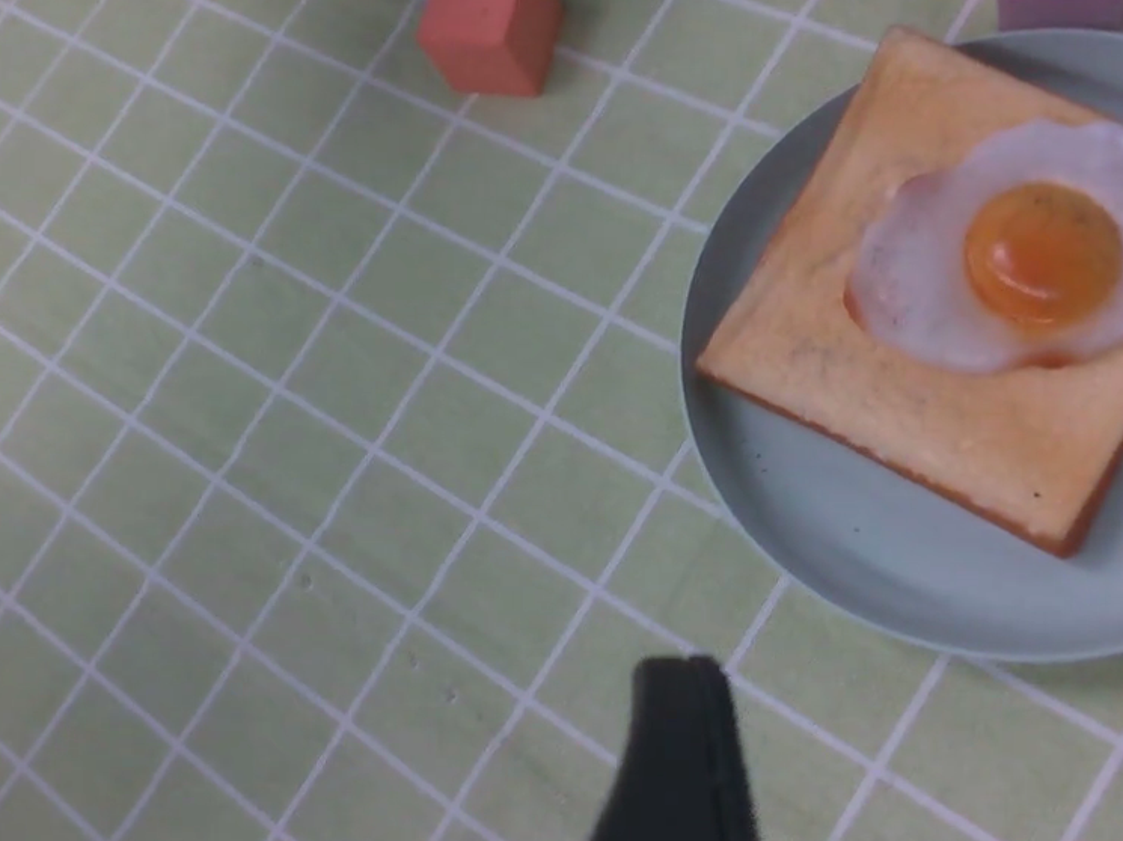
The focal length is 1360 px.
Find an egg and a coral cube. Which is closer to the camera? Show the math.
Egg: at (1018, 259), depth ≈ 36.1 cm
Coral cube: at (489, 26), depth ≈ 46.5 cm
Depths: 36.1 < 46.5
Closer to the camera: egg
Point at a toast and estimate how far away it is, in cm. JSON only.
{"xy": [1010, 440], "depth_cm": 36.6}
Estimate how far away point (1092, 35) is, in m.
0.39
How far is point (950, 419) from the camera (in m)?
0.37
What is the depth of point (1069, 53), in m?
0.40
